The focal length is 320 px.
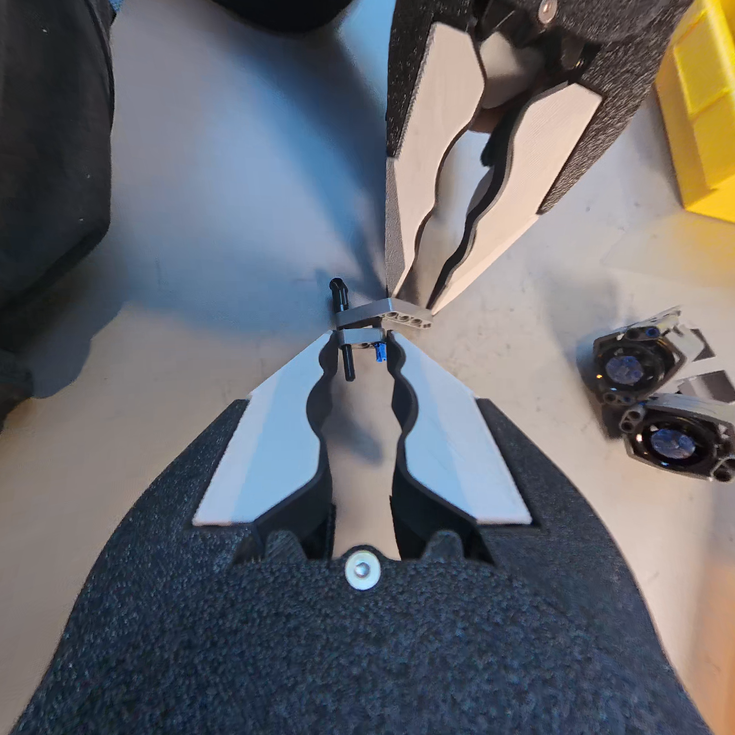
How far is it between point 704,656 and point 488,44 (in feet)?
1.06

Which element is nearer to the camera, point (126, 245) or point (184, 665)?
point (184, 665)

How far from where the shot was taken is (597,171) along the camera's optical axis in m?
0.24

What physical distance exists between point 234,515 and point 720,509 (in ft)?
0.95

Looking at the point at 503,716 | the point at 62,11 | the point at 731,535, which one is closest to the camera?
the point at 503,716

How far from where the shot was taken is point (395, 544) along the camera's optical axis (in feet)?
0.49

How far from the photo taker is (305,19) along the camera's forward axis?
198 millimetres

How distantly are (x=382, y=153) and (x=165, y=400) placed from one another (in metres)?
0.19

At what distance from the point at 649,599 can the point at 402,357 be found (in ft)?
0.66

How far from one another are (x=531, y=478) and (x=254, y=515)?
0.06m

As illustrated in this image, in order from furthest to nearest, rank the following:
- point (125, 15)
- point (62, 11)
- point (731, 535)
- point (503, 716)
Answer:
1. point (731, 535)
2. point (125, 15)
3. point (62, 11)
4. point (503, 716)

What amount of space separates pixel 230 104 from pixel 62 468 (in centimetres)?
20.3

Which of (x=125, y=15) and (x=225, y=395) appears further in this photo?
(x=125, y=15)

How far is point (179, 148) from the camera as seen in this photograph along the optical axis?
167mm

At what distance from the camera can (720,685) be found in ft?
0.57

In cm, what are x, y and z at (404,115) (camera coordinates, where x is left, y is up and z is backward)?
(-1.4, 9.6, -12.0)

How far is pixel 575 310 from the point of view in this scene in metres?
0.21

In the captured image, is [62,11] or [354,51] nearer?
[62,11]

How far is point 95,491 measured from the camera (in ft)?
0.42

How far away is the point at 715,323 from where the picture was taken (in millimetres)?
238

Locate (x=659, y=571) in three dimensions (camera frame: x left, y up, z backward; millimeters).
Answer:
(-165, -116, -180)

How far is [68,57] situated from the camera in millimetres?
119

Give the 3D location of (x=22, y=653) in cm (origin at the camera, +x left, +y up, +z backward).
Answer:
(12.2, -10.1, -11.2)
